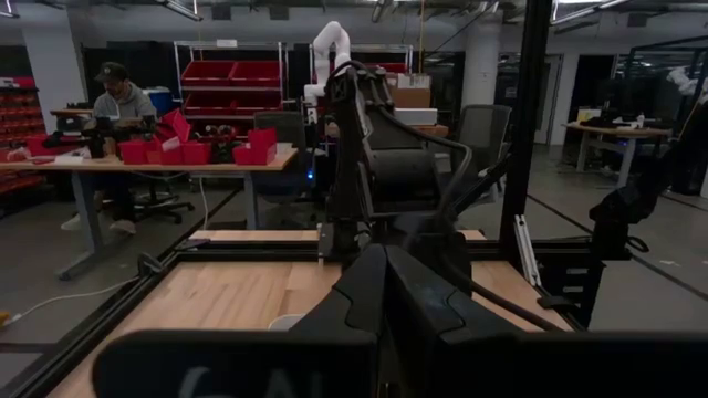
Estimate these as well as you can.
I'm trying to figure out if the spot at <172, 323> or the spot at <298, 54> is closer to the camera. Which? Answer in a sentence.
The spot at <172, 323> is in front.
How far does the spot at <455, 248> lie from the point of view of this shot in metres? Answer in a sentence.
It's roughly 0.28 m from the lens.
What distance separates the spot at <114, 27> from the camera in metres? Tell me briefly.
Looks like 4.55 m.
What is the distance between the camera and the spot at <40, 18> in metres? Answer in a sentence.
It's about 4.30 m away.
